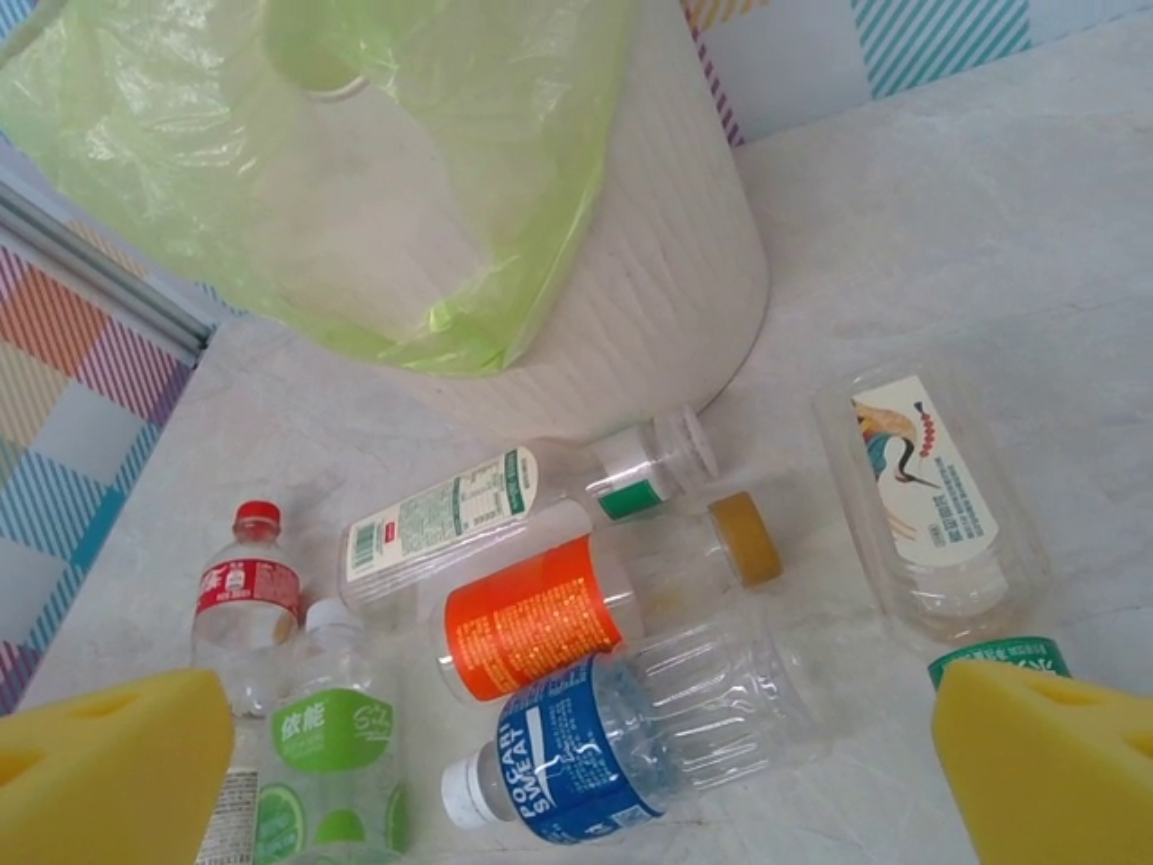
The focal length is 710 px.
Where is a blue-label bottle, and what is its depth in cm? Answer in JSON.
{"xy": [613, 739], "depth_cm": 26.2}
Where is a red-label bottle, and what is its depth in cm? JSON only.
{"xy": [249, 604], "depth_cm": 43.4}
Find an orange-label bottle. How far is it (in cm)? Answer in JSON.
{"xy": [541, 622], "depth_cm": 30.6}
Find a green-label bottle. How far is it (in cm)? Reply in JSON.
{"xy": [332, 757], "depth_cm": 33.4}
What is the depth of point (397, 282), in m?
0.269
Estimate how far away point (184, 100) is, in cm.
19.8
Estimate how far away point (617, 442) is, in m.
0.354
